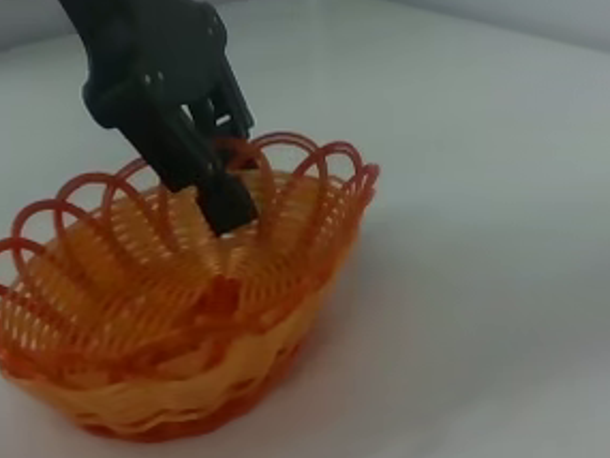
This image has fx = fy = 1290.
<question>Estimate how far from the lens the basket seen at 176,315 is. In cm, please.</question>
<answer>42.2</answer>
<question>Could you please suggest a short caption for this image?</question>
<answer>Robot gripper at a woven basket</answer>
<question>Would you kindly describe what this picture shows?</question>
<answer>A black robotic gripper reaches over the scalloped rim of an orange woven basket resting on a plain pale surface.</answer>
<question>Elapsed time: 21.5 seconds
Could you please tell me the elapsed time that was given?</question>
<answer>21.5 seconds</answer>
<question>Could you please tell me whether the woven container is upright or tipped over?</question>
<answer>Upright</answer>
